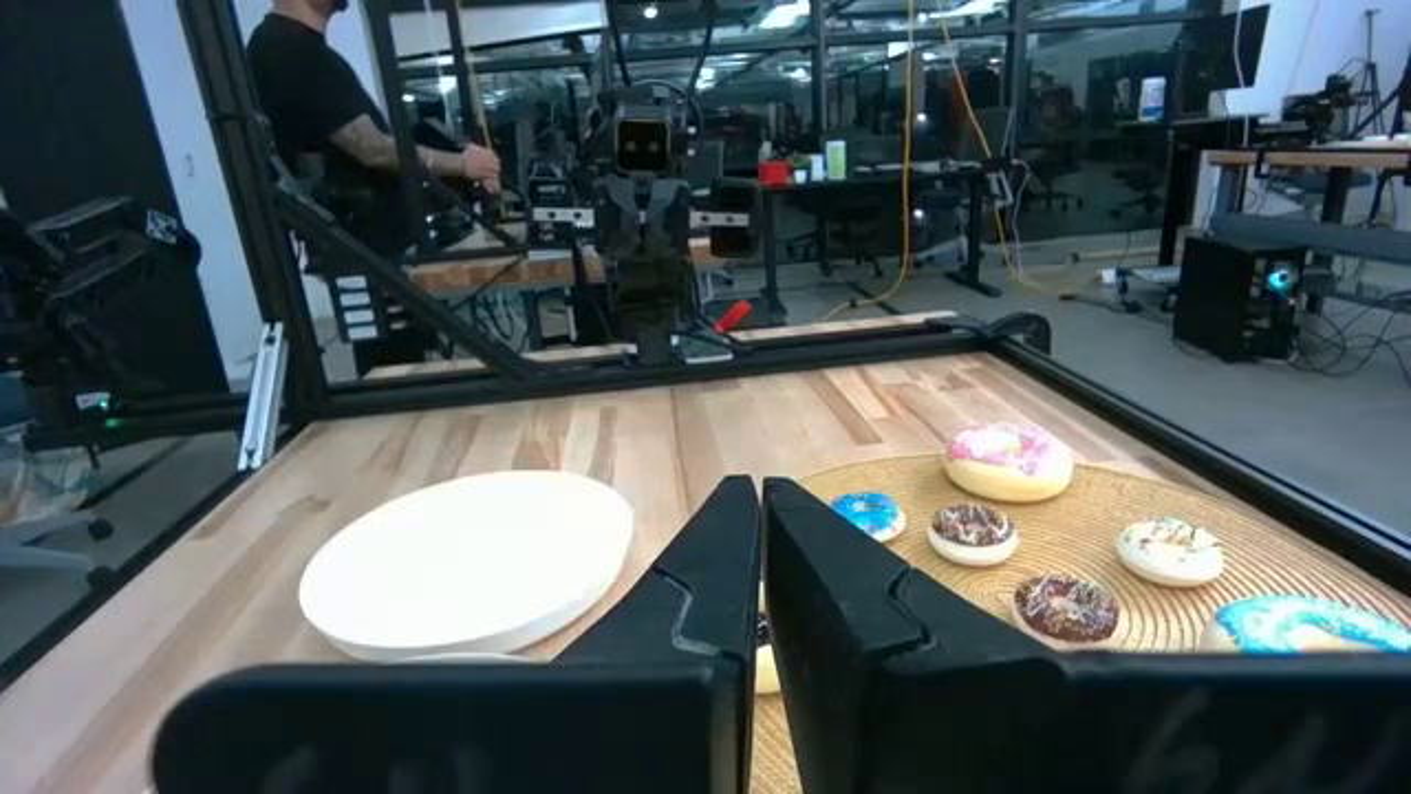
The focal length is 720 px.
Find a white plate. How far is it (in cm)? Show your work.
Location: (468, 570)
Edges: (303, 577), (624, 553)
Apparent size = √((624 - 303)² + (577 - 553)²) = 322 px
Actual size ≈ 18.8 cm
Distance from the camera = focal length · actual size / apparent size = 720 · 18.8 / 322 = 42.0 cm
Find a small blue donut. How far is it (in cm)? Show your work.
Location: (869, 508)
Edges: (851, 494), (898, 530)
Apparent size = √((898 - 851)² + (530 - 494)²) = 59 px
Actual size ≈ 4.0 cm
Distance from the camera = focal length · actual size / apparent size = 720 · 4.0 / 59 = 48.8 cm
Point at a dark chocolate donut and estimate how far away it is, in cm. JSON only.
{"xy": [1065, 605], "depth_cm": 34.4}
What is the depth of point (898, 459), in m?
0.55
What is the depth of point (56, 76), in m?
2.30
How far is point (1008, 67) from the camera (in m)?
4.19
